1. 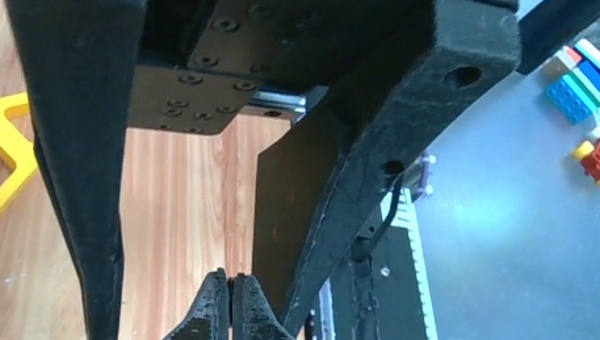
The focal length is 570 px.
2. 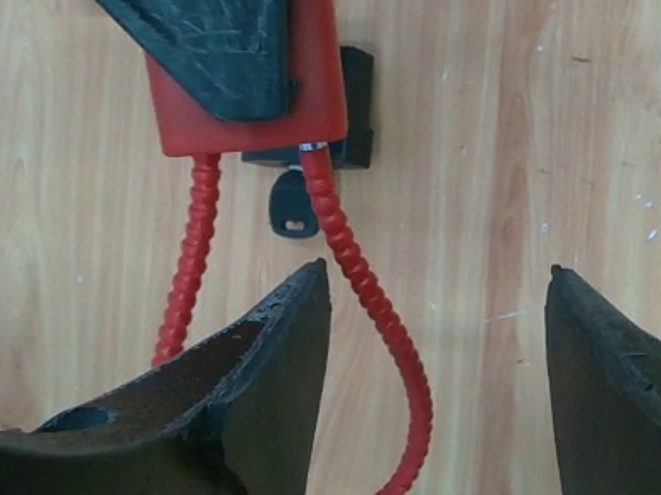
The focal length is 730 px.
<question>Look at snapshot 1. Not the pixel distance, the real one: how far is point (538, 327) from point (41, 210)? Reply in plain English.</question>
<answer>Around 49.0 cm, point to point.</answer>
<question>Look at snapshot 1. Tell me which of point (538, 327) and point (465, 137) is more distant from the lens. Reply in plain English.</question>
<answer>My answer is point (465, 137).</answer>
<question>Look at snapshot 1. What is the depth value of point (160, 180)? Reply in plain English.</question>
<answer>Point (160, 180) sits about 46.0 cm away.</answer>
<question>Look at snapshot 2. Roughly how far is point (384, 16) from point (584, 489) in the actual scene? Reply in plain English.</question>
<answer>Looks like 24.2 cm.</answer>
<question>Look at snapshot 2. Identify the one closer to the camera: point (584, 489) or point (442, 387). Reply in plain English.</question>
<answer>That's point (584, 489).</answer>
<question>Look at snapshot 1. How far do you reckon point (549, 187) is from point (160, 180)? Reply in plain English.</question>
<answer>Close to 50.2 cm.</answer>
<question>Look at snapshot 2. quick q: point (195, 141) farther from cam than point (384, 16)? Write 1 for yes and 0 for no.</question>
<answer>0</answer>
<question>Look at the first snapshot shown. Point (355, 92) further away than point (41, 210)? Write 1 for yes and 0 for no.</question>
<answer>0</answer>
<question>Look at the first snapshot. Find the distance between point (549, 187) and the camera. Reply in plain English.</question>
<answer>That's 73.6 cm.</answer>
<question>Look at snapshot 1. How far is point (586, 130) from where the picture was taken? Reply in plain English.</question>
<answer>About 85.7 cm from the camera.</answer>
